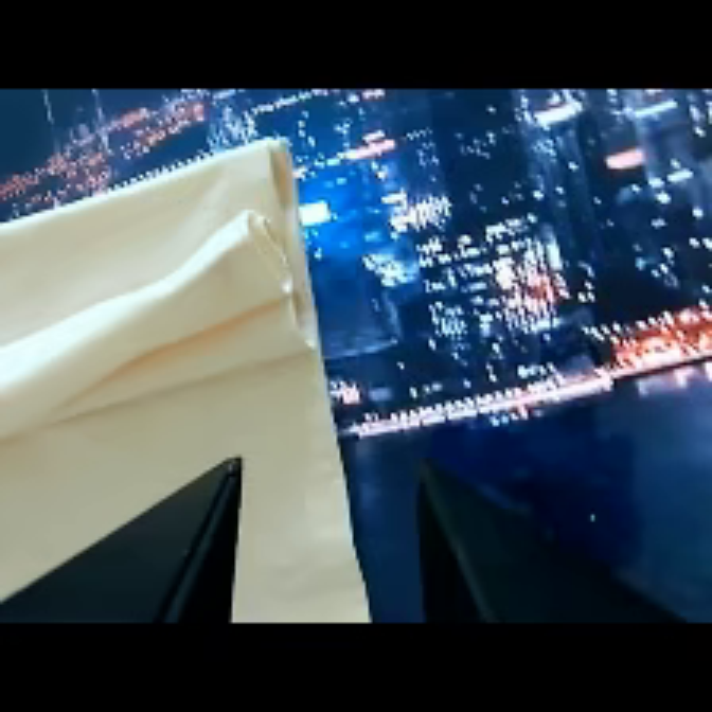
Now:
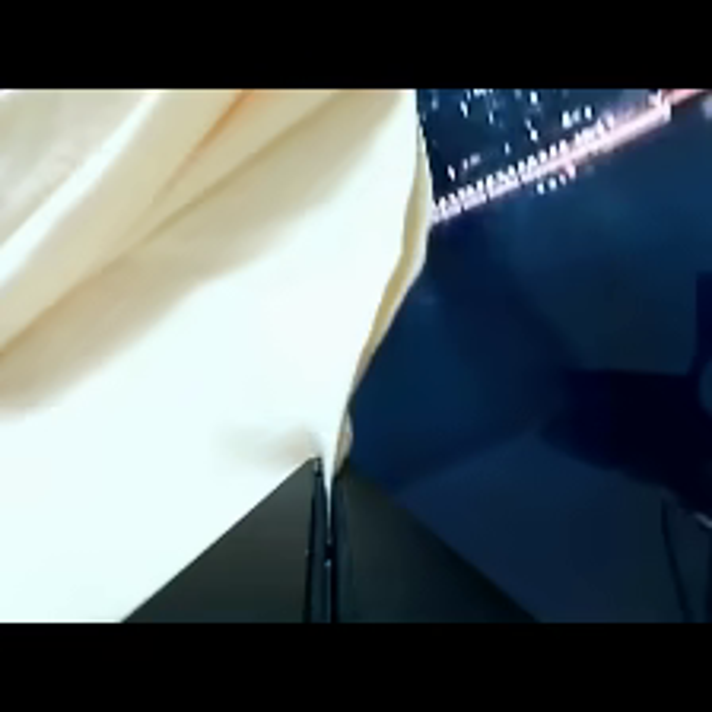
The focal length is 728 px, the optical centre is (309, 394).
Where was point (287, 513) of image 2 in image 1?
on the gripper
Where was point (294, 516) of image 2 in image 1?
on the gripper
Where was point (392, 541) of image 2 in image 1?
on the gripper
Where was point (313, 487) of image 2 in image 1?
on the gripper
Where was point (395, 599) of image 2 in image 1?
on the gripper
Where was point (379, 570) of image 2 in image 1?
on the gripper
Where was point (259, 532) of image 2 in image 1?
on the gripper
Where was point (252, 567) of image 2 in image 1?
on the gripper
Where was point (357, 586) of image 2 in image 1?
on the gripper
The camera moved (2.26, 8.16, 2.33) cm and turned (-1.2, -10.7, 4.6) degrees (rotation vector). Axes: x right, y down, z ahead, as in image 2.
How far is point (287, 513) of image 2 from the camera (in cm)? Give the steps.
Match in image 1: it moves with the camera, so can't triangulate
Depth ≈ 12.9 cm
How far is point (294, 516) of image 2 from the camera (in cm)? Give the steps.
Match in image 1: it moves with the camera, so can't triangulate
Depth ≈ 12.8 cm
